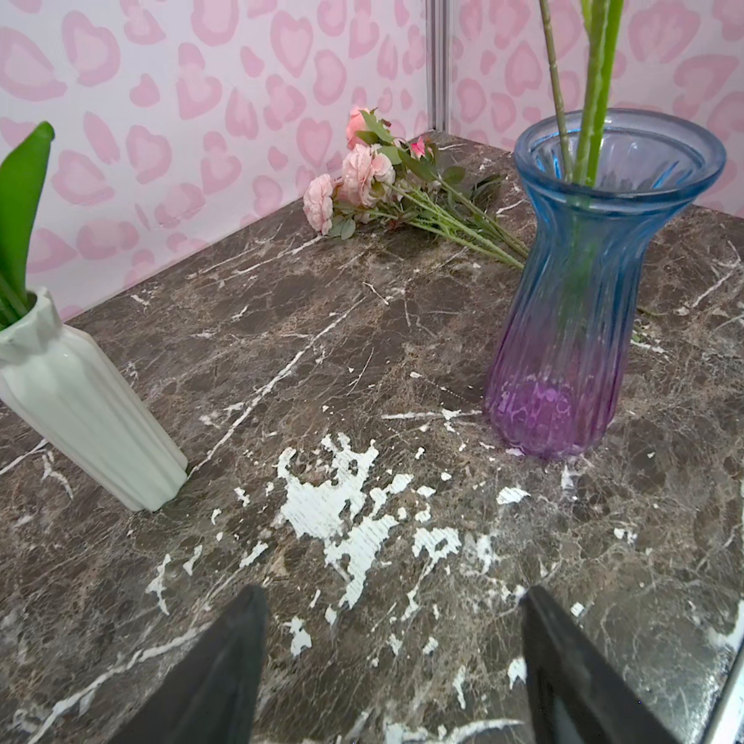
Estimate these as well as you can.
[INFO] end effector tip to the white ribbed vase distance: 265 mm
